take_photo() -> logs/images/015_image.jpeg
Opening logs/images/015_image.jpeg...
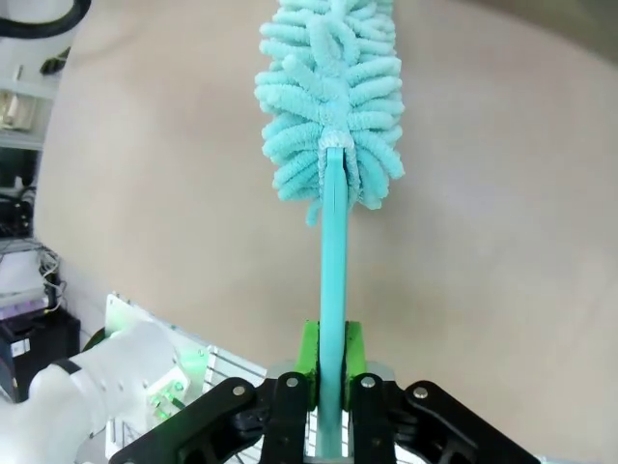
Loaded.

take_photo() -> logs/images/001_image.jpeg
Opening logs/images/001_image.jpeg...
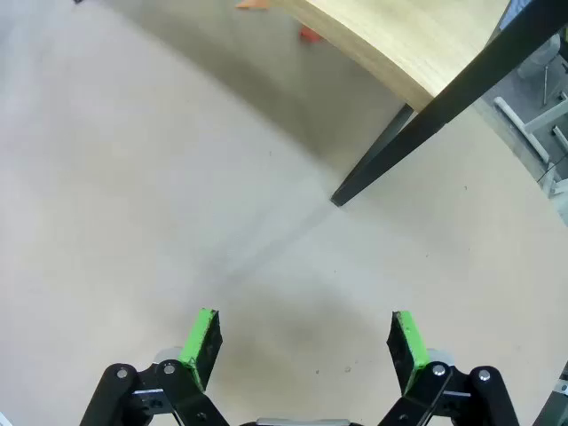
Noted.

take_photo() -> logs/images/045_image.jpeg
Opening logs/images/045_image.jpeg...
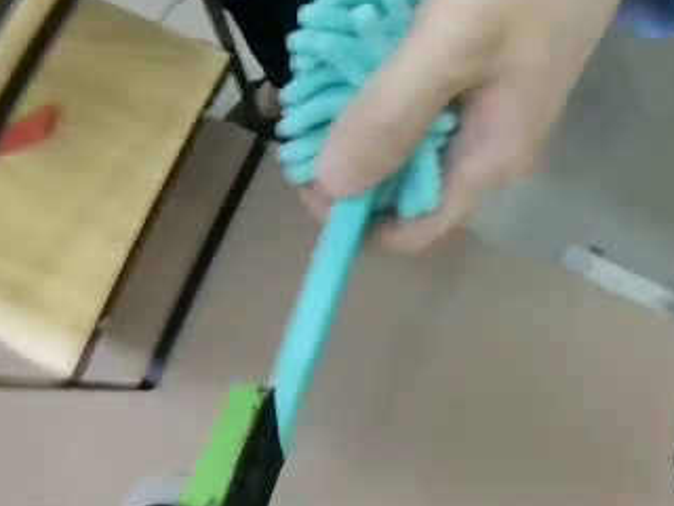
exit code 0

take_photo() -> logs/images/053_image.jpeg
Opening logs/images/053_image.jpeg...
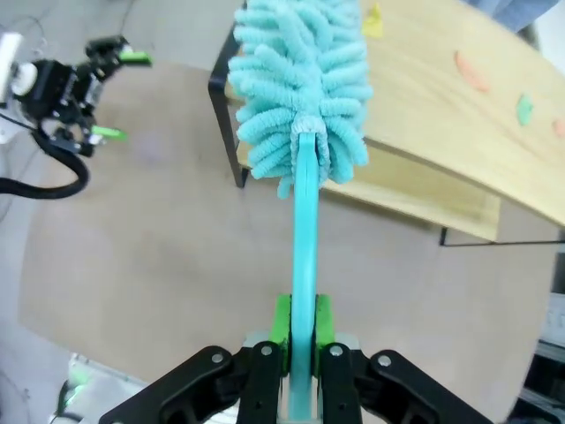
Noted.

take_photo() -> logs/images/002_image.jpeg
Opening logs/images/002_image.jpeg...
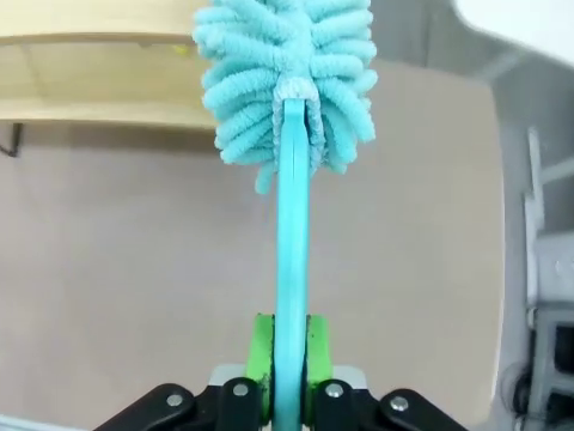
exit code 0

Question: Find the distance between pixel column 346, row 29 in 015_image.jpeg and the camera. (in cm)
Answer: 12.3 cm

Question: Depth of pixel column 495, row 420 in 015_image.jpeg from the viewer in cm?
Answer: 28.3 cm

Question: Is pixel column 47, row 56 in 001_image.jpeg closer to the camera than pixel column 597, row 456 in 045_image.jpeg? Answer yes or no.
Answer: Yes

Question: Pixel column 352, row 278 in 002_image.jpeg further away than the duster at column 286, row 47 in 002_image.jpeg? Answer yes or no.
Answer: Yes

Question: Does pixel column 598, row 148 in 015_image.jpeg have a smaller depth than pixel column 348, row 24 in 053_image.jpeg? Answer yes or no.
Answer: No

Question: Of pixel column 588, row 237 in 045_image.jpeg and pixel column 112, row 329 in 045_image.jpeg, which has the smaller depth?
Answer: Pixel column 112, row 329 in 045_image.jpeg

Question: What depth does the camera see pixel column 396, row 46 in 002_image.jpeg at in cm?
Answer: 169.5 cm

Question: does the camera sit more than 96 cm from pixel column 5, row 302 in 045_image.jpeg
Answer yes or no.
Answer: No

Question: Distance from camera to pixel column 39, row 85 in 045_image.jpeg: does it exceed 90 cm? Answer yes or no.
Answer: No

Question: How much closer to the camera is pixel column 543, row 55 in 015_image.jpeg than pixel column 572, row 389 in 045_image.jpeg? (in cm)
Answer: 29.3 cm

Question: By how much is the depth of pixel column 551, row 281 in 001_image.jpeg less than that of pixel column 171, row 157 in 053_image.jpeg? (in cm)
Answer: 24.9 cm

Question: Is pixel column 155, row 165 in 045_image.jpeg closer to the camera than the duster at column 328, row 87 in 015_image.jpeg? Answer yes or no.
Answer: No

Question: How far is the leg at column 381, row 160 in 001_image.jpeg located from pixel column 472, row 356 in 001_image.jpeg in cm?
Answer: 23.7 cm

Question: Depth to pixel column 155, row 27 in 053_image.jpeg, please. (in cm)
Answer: 145.3 cm

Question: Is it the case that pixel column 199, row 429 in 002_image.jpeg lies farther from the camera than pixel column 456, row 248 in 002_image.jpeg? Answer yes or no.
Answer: No

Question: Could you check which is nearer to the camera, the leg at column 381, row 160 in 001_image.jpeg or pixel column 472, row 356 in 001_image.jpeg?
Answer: The leg at column 381, row 160 in 001_image.jpeg

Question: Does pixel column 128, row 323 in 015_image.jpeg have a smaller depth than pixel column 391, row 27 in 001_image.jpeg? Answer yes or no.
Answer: No

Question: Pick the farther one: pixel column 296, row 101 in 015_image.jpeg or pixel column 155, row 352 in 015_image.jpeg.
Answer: Pixel column 155, row 352 in 015_image.jpeg

